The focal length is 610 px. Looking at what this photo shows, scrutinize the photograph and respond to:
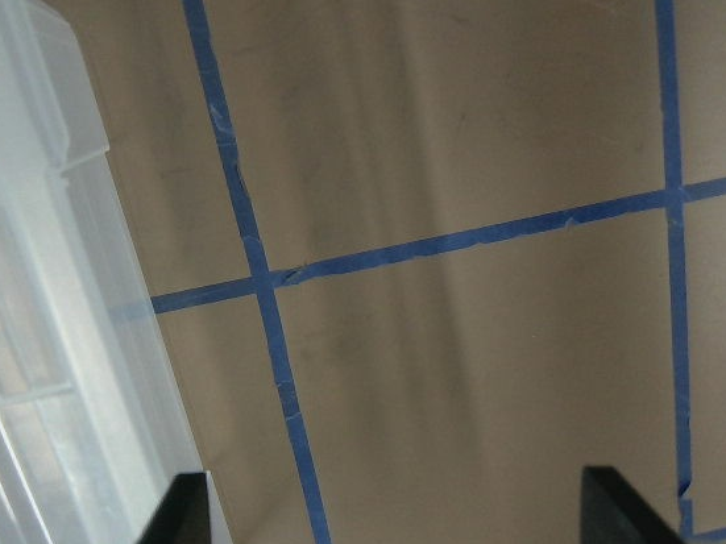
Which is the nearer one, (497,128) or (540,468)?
(497,128)

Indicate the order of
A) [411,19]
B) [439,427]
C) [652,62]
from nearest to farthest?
[411,19] → [652,62] → [439,427]

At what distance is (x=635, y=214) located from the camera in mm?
354

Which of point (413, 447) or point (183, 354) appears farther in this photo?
point (413, 447)

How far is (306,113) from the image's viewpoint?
1.044ft

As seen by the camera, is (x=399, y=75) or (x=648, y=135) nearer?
(x=399, y=75)

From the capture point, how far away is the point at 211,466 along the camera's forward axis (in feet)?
1.204

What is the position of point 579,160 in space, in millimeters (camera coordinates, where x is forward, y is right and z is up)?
(342, 119, 62)

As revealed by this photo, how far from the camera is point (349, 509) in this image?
38.6 centimetres

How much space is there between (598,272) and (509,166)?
0.278ft

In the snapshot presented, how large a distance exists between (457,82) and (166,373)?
22.7 centimetres

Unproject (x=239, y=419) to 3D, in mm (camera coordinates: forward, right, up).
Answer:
(361, -73, -87)

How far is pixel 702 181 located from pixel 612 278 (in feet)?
0.243

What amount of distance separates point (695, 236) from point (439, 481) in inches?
8.36

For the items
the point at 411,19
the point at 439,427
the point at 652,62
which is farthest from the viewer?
the point at 439,427

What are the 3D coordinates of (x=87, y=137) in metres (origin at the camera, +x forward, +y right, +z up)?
(0.308, -0.140, 0.069)

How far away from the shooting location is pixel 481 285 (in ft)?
1.167

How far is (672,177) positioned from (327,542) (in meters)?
0.303

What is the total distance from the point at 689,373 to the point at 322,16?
1.003 ft

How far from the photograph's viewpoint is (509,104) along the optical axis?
0.329 metres

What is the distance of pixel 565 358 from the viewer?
37.5 cm

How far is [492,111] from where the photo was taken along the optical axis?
1.080ft

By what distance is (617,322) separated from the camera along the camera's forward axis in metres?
0.372
